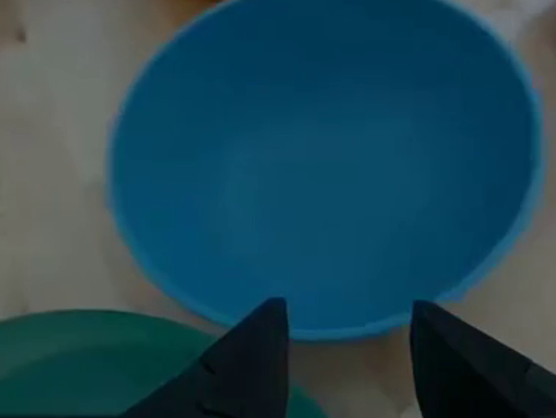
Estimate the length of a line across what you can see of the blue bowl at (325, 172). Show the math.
Actual size ≈ 14.6 cm
Edges: (111, 158), (540, 158)
Size in pixels = 540 − 111 = 429 px
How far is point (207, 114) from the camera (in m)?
0.21
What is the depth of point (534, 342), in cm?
19.6
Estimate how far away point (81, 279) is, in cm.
23.2
